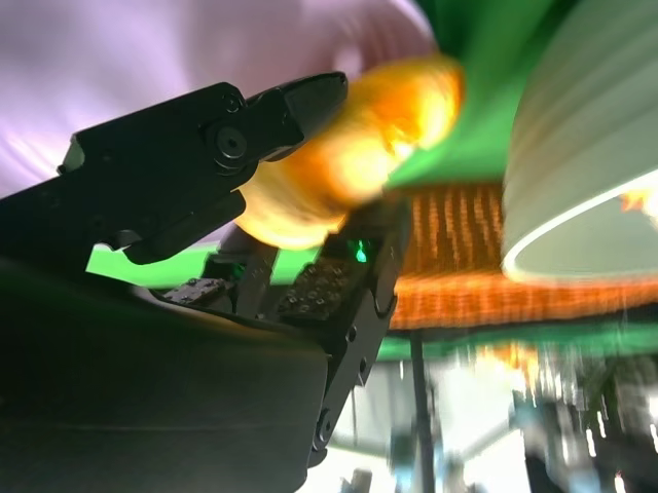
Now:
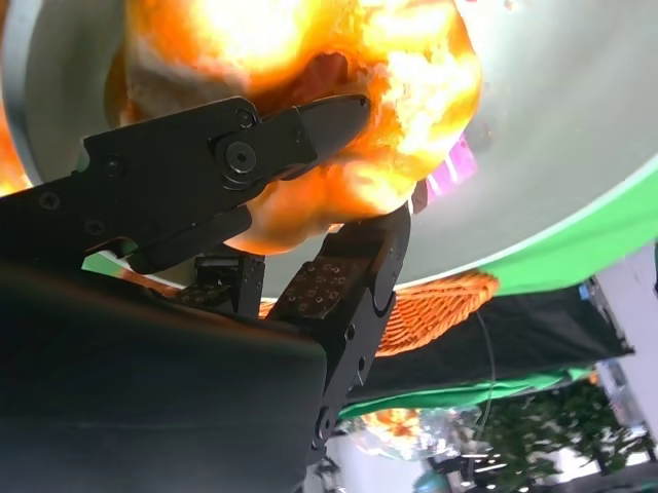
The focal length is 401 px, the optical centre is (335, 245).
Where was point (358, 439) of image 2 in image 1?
[472, 367]
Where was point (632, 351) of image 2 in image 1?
out of view
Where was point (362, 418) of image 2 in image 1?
[478, 349]
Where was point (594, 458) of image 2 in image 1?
out of view
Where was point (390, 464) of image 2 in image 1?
[483, 388]
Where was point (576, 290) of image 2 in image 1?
out of view
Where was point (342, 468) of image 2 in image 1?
[437, 387]
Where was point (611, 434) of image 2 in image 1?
out of view
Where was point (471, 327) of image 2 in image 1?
hidden
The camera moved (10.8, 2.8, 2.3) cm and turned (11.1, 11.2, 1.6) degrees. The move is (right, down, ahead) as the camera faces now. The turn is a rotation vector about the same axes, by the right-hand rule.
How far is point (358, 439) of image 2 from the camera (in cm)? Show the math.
Match in image 1: (472, 367)
Lens distortion: small
Corrected for the turn = (472, 367) rotated by (-11.1, -11.2, -1.6) degrees = (401, 447)
Parallax in x = 401 - 358 = 43 px
Pixels from centre = 401 - 335 = 66 px
Depth = (focal length * move right - pixels from centre * move ahead) / parallax = (401 * 10.8 - 66 * 2.3) / 43 = (4330.8 - 151.8) / 43 = 4179 / 43 = 97.2 cm
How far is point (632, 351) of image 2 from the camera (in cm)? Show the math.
Match in image 1: out of view, so can't triangulate
Estimated depth ~ 100.0 cm
